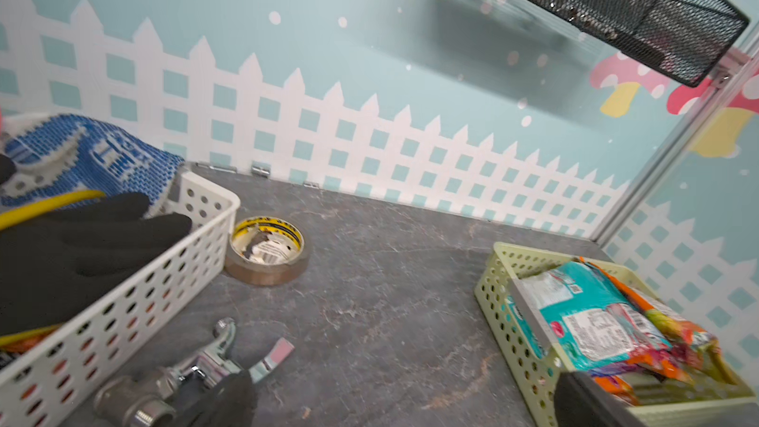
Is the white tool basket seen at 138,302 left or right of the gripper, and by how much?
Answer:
18.5 centimeters to the left.
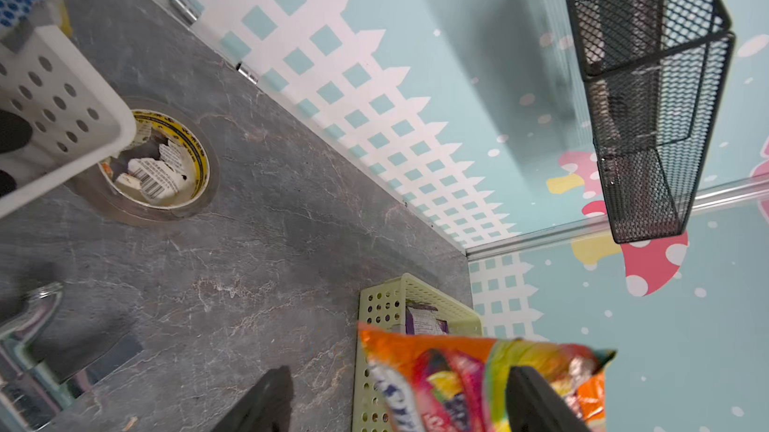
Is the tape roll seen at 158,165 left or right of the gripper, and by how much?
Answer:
19.5 centimeters to the left.
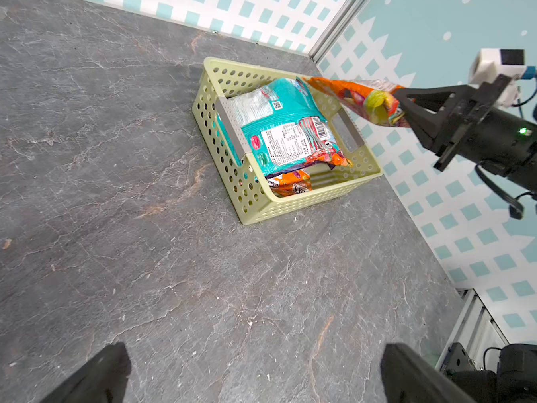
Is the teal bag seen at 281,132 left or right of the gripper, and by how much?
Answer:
4.3 centimeters to the right.
